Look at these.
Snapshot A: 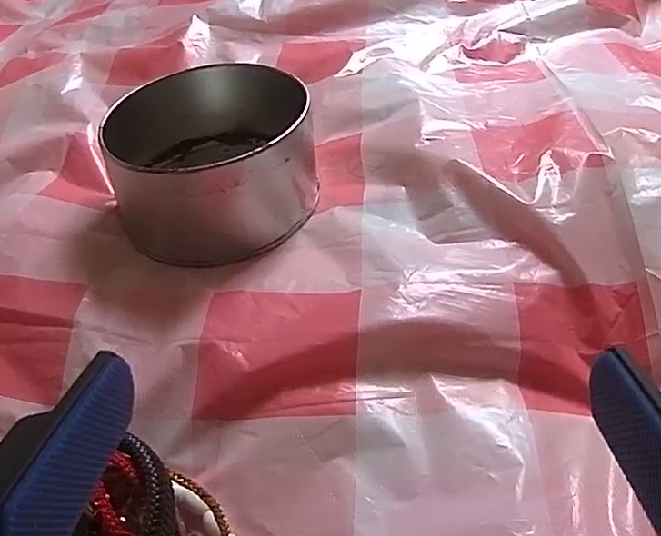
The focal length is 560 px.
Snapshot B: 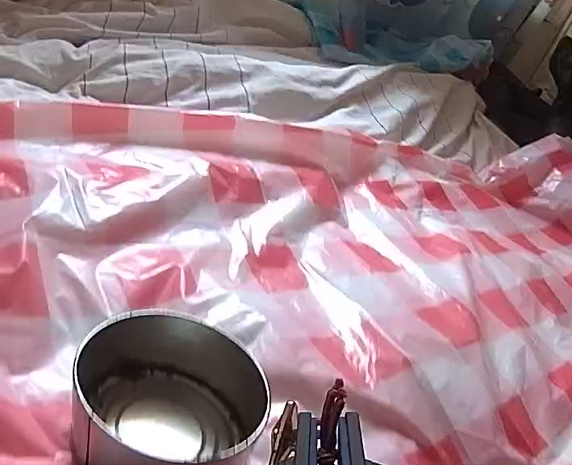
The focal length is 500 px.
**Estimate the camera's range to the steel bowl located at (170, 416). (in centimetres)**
The steel bowl located at (170, 416) sits 25.5 cm from the camera.

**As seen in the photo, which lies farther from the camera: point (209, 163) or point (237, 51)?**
Of point (209, 163) and point (237, 51), the camera is farther from point (237, 51).

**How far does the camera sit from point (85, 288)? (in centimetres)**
Measured from the camera, point (85, 288) is 30.8 cm away.

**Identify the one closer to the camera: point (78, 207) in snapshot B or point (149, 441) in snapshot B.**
Of point (78, 207) in snapshot B and point (149, 441) in snapshot B, the camera is closer to point (149, 441) in snapshot B.

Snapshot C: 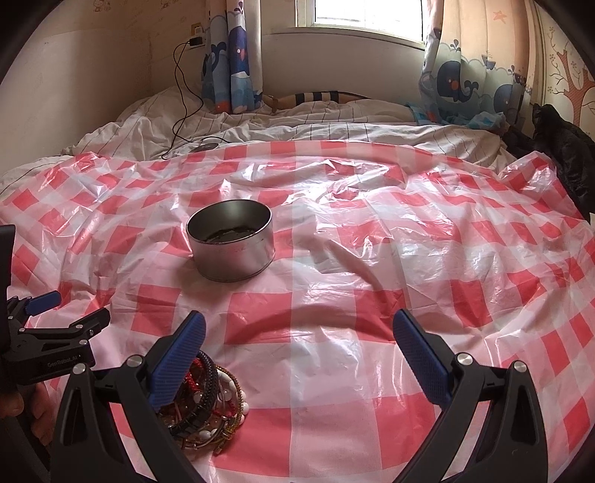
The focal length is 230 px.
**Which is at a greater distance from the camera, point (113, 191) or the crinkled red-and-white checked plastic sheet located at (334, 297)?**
As for point (113, 191) and the crinkled red-and-white checked plastic sheet located at (334, 297), the farther away is point (113, 191).

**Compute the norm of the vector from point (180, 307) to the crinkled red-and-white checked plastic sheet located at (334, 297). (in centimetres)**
The segment joining point (180, 307) and the crinkled red-and-white checked plastic sheet located at (334, 297) has a length of 14.7 cm.

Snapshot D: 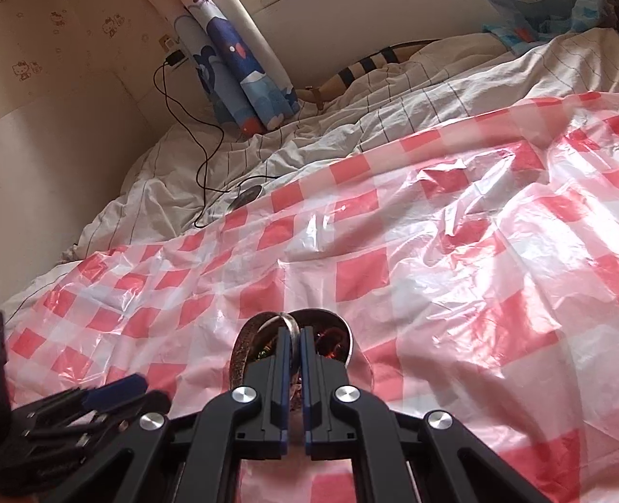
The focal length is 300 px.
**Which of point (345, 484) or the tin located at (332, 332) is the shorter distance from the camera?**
Comparing point (345, 484) and the tin located at (332, 332), the smaller distance from the camera belongs to point (345, 484).

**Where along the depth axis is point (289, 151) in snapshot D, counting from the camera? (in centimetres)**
Point (289, 151) in snapshot D sits 65.1 cm from the camera.

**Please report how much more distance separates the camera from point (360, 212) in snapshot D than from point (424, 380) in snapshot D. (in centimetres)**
Along the optical axis, point (360, 212) in snapshot D lies beyond point (424, 380) in snapshot D by 16.7 cm.

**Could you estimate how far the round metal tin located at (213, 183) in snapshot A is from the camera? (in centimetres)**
The camera is separated from the round metal tin located at (213, 183) in snapshot A by 21.6 cm.

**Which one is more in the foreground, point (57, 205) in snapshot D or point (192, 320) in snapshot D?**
Comparing point (57, 205) in snapshot D and point (192, 320) in snapshot D, the smaller distance from the camera belongs to point (192, 320) in snapshot D.

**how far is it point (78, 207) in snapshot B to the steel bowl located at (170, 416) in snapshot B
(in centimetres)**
The distance separating point (78, 207) in snapshot B and the steel bowl located at (170, 416) in snapshot B is roughly 17.8 cm.

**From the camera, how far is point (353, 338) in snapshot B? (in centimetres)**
Point (353, 338) in snapshot B sits 35.1 cm from the camera.

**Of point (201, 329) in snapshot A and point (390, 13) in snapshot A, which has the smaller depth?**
Of point (201, 329) in snapshot A and point (390, 13) in snapshot A, the one in front from the camera's view is point (201, 329) in snapshot A.

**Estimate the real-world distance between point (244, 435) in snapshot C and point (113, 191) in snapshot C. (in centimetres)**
The direct distance between point (244, 435) in snapshot C and point (113, 191) in snapshot C works out to 53.8 cm.

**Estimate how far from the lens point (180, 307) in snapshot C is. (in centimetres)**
Point (180, 307) in snapshot C sits 19.4 cm from the camera.

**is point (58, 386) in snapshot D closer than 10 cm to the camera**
nope

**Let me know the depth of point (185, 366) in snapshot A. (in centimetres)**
Seen from the camera, point (185, 366) in snapshot A lies at a depth of 19.4 cm.

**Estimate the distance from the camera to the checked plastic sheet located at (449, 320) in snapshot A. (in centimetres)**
Along the camera's viewing axis, the checked plastic sheet located at (449, 320) in snapshot A is 19.4 cm out.

